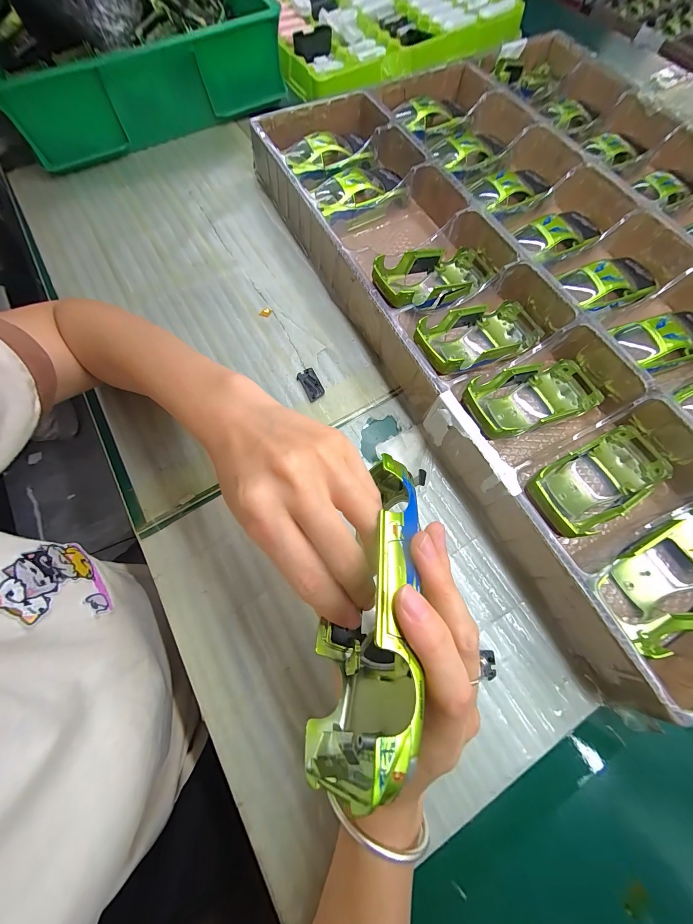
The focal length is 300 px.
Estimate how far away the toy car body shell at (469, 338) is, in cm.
28.0
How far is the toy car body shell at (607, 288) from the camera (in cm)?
29.2
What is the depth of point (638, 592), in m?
0.199
